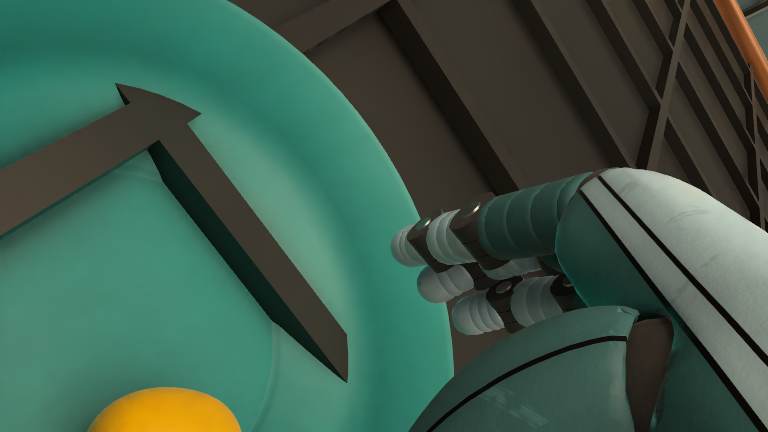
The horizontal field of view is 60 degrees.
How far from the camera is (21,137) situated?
8.28 inches

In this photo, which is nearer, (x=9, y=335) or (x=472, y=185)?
(x=9, y=335)

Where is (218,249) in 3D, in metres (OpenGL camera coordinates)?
(-0.065, -0.013, -0.258)

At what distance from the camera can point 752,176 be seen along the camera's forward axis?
3.719 ft

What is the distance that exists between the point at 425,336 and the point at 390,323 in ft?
0.05

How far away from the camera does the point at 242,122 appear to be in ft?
0.89

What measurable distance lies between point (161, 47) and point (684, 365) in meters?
0.22

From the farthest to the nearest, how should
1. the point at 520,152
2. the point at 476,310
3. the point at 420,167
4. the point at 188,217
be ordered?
the point at 520,152, the point at 420,167, the point at 188,217, the point at 476,310

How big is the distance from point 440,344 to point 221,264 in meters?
0.09

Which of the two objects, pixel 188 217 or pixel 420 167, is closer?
pixel 188 217

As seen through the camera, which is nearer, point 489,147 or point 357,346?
point 357,346

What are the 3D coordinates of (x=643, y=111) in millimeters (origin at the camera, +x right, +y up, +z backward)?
(320, 129, -816)

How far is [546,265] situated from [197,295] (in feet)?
0.45

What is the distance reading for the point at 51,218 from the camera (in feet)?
0.71

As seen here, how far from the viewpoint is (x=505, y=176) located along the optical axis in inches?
17.39

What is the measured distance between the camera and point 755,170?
1.15 m

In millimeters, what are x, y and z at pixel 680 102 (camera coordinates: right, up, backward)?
(441, 169, -984)

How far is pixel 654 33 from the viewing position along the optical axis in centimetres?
97.6

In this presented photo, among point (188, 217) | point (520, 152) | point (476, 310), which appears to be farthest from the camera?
point (520, 152)

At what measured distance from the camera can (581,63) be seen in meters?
0.70

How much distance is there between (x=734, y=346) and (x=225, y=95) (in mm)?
227

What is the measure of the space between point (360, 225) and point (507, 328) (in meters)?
0.11

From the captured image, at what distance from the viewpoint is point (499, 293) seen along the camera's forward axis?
18.1cm
